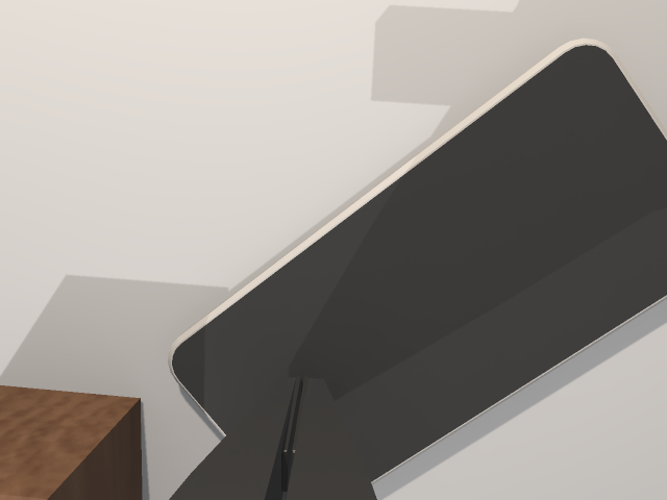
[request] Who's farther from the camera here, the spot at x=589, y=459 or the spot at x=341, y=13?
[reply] the spot at x=589, y=459
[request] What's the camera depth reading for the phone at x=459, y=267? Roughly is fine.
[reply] 14 centimetres
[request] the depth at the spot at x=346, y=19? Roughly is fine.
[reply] 14 centimetres
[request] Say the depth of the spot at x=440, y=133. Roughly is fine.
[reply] 14 centimetres
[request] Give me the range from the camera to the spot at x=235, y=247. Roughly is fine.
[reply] 15 centimetres
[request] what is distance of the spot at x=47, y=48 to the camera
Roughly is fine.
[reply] 14 centimetres
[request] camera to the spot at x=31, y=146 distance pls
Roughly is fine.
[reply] 15 centimetres
